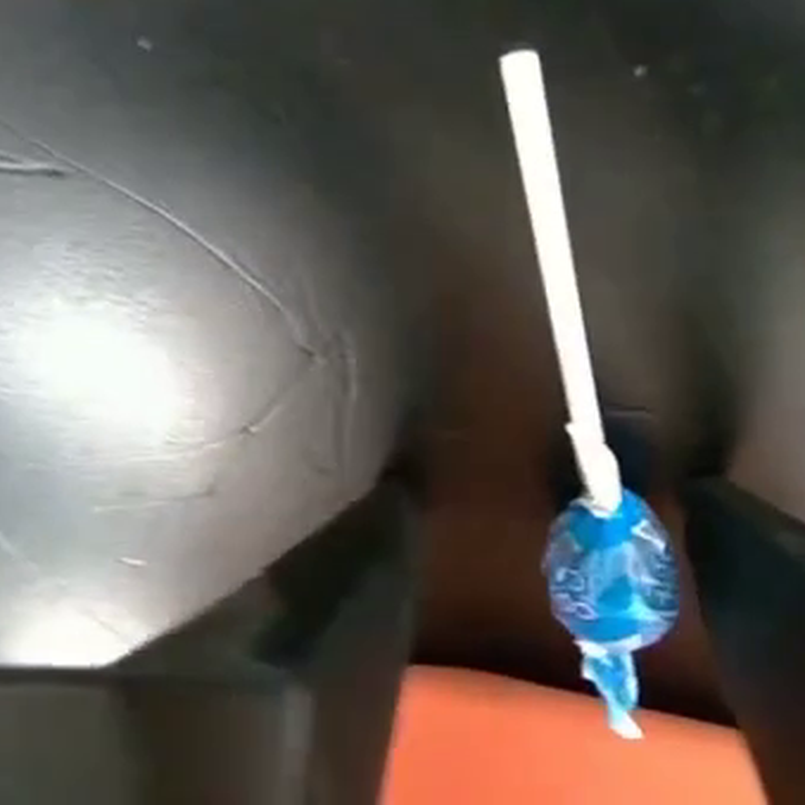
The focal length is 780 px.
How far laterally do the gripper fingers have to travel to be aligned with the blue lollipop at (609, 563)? 0.5cm to the right or so.
